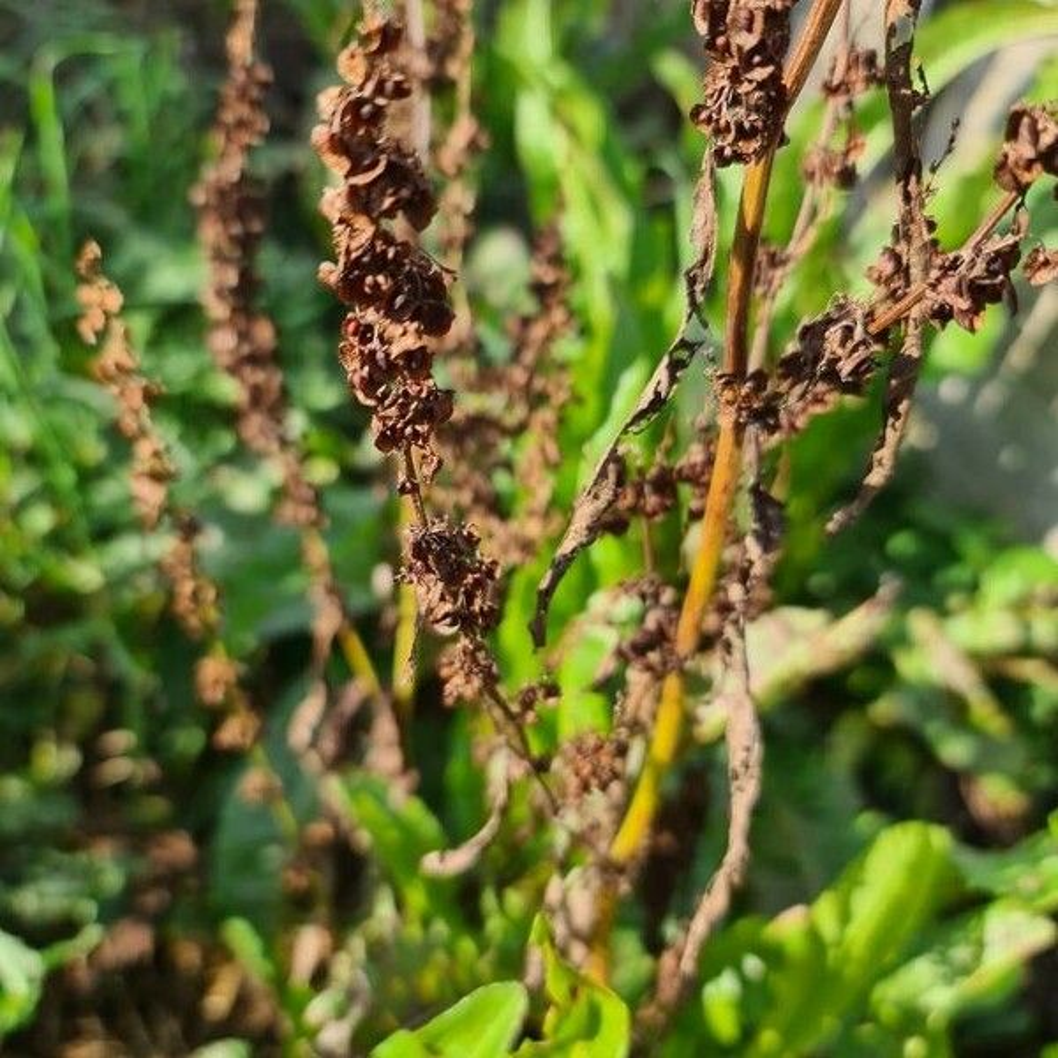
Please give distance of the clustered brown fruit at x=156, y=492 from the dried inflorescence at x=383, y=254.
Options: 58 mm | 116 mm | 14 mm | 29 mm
116 mm
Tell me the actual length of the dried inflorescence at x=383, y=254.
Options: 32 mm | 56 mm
56 mm
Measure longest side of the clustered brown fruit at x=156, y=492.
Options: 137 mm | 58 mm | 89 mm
89 mm
